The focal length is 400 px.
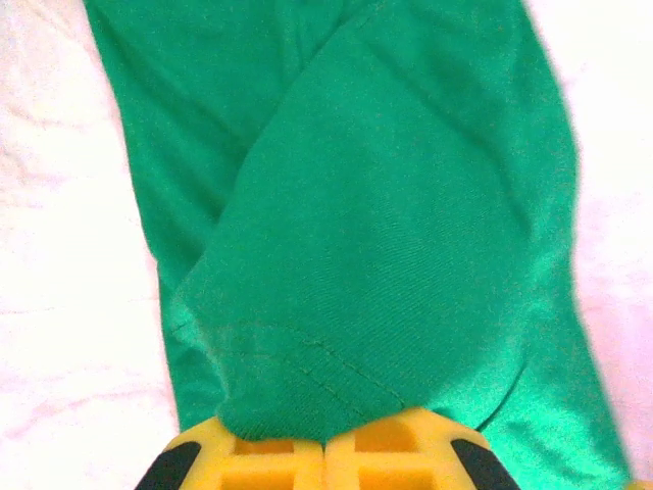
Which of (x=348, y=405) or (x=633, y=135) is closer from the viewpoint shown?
(x=348, y=405)

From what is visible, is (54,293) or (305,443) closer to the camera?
(305,443)

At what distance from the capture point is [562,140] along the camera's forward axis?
0.22 metres

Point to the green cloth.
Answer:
(388,255)

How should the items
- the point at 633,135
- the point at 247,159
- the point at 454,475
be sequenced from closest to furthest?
the point at 454,475 < the point at 247,159 < the point at 633,135

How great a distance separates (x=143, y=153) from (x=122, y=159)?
0.038 ft

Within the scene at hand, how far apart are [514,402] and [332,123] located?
0.17m

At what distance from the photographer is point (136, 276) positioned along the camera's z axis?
19.0 cm

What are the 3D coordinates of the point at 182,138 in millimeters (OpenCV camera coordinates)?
(-65, -51, 187)

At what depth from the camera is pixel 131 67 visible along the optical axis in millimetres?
187

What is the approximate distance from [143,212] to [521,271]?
19.0 cm

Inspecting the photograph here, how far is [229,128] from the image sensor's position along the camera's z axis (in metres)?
0.19

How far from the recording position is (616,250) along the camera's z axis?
0.23 m

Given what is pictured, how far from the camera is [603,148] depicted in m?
0.23

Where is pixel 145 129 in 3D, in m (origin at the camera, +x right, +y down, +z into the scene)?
(-0.082, -0.055, 0.186)

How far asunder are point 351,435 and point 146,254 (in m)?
0.15

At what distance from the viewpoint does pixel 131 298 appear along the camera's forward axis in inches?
7.47

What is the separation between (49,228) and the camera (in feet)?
0.60
